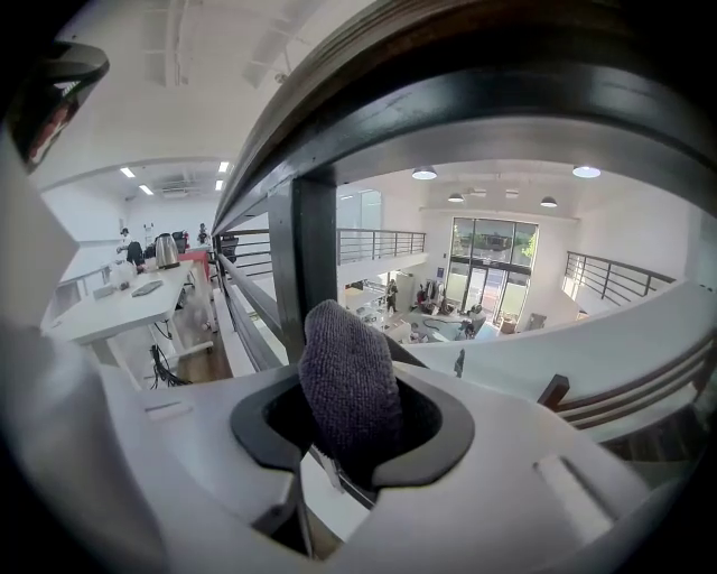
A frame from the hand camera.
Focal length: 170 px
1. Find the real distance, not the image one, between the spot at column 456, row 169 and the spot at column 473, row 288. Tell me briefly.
I'd say 14.7 ft.
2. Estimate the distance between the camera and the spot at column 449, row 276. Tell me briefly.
Depth: 21.6 ft.
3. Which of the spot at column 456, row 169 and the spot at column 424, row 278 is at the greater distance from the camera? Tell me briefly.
The spot at column 424, row 278 sits farther back.
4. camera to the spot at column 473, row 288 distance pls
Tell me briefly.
Depth: 19.8 ft.
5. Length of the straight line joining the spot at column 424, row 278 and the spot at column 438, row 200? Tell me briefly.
About 10.9 ft, straight-line.
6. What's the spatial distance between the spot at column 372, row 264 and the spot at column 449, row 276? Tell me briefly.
About 13.7 ft.
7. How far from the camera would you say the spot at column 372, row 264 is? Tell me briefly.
Roughly 14.4 ft from the viewpoint.
